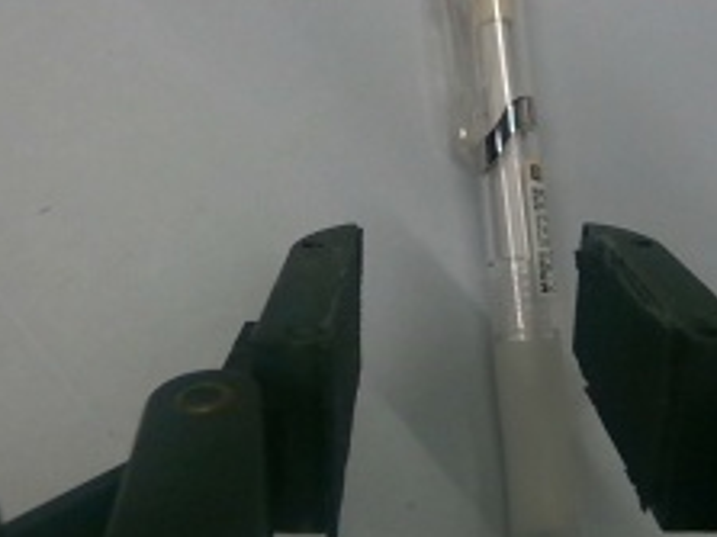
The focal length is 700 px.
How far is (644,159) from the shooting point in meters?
0.13

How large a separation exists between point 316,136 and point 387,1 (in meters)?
0.03

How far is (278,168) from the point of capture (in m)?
0.14

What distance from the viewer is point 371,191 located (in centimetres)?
13.3

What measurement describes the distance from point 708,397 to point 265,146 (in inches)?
3.65

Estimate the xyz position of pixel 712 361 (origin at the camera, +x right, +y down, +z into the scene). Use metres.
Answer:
(0.036, 0.009, 0.068)

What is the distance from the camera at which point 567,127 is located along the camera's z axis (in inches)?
5.27

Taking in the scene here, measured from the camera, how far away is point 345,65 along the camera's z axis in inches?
5.42

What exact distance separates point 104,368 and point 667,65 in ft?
0.40

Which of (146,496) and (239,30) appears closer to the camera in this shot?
(146,496)

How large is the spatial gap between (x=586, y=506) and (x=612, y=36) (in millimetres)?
91

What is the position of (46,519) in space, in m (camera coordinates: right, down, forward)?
(-0.027, 0.022, 0.063)

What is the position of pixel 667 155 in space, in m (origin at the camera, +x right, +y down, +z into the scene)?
(0.061, -0.022, 0.132)

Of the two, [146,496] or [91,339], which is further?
[91,339]

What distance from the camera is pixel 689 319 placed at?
0.234 ft

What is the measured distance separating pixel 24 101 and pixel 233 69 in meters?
0.04

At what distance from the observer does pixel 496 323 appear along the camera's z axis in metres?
0.13

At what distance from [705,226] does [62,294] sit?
4.79 inches

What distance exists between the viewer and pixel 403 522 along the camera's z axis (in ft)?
0.41

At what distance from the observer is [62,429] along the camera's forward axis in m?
0.13

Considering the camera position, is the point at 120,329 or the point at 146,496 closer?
the point at 146,496
